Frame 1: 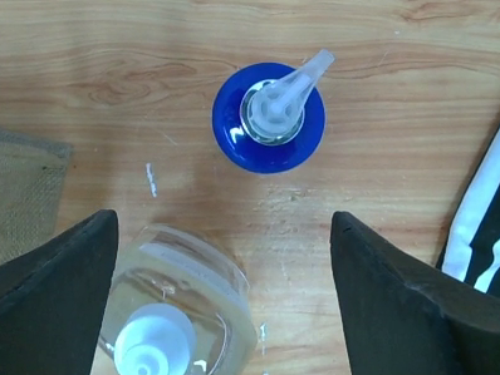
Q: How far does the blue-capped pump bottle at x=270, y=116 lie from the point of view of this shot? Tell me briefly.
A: The blue-capped pump bottle at x=270, y=116 sits about 195mm away.
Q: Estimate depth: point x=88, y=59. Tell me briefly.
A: Roughly 366mm from the viewpoint.
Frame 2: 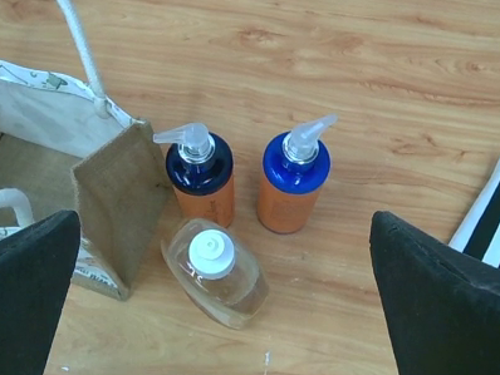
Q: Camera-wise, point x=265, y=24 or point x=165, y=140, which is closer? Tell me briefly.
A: Point x=165, y=140 is nearer.
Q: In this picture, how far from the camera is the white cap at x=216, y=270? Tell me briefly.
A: Around 323mm.
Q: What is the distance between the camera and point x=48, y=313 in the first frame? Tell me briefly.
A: About 97mm from the camera.
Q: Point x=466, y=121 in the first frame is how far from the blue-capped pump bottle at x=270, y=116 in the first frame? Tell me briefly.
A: It's about 241mm.
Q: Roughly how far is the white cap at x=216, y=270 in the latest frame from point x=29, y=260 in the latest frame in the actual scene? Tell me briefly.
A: Somewhere around 212mm.
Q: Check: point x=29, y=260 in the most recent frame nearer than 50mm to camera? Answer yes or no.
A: no
